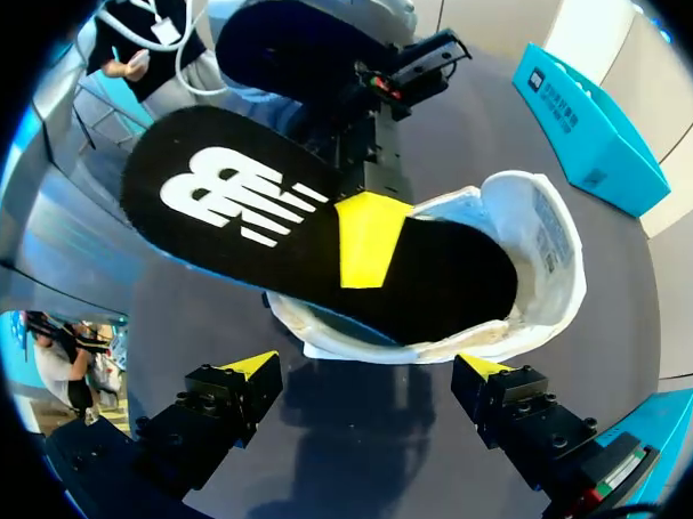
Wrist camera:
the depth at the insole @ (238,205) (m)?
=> Around 0.075 m
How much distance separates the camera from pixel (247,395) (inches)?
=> Around 2.8 in
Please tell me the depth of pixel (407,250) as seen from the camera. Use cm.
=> Around 11.9 cm
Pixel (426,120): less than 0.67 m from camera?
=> Yes
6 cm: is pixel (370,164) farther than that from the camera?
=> Yes
